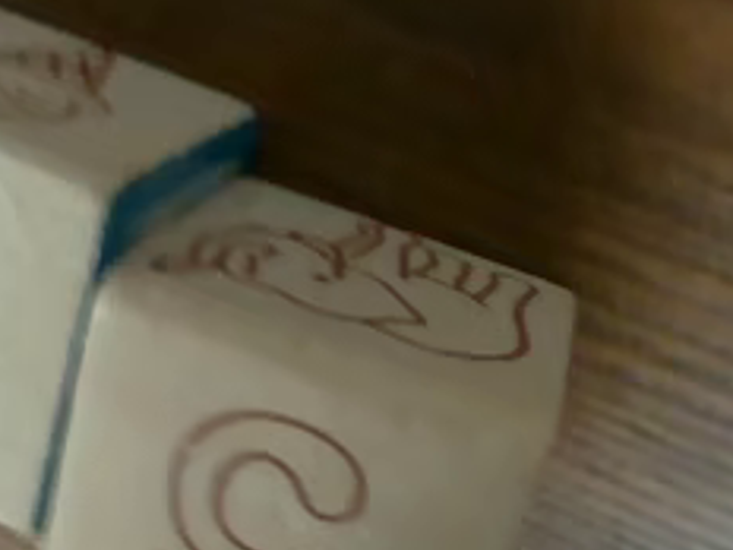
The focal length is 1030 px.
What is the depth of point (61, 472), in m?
0.07
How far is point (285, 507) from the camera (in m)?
0.07
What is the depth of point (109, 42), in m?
0.09
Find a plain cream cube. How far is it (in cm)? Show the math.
Pixel: (320, 374)
Endpoints: (80, 371), (510, 537)
Apparent size = sqrt((510 - 80)**2 + (537 - 371)**2) = 461 px
Actual size ~ 3.0 cm
Depth = focal length * actual size / apparent size = 1030 * 3.0 / 461 = 6.7 cm
